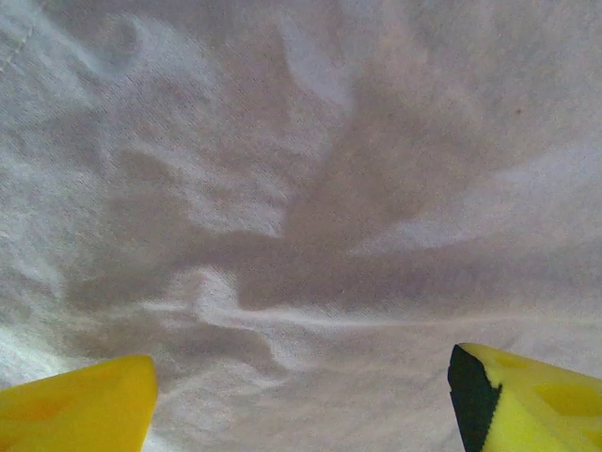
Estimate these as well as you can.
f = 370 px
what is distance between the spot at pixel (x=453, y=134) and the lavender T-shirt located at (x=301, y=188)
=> About 42 mm.
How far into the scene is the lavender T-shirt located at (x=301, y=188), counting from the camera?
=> About 98 mm.
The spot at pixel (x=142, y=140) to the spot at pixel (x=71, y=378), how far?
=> About 55 mm.
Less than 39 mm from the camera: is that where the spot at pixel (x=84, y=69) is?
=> No.
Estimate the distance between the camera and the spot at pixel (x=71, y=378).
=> About 77 mm.
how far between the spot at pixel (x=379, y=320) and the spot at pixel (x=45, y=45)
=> About 113 mm.
